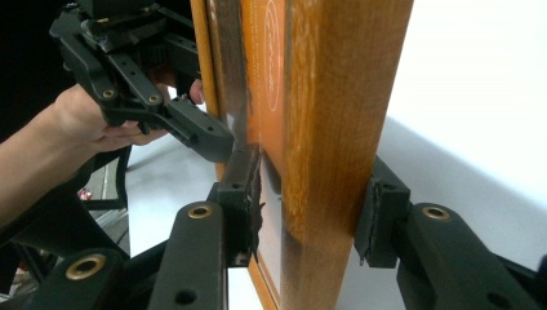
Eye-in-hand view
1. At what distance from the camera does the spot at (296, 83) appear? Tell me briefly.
Looks like 56 millimetres.
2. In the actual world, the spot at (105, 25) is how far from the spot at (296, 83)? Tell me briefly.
Estimated: 172 millimetres.
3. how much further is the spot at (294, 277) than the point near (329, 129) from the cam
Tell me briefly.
Roughly 26 millimetres.
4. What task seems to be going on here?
A framed item is being gripped and held upright over a white surface.
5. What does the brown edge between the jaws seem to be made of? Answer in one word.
Wood
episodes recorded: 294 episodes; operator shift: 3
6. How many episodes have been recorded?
294 episodes have been recorded.
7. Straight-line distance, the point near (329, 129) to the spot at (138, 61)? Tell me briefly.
Around 167 millimetres, point to point.
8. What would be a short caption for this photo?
Gripper holding a wooden frame
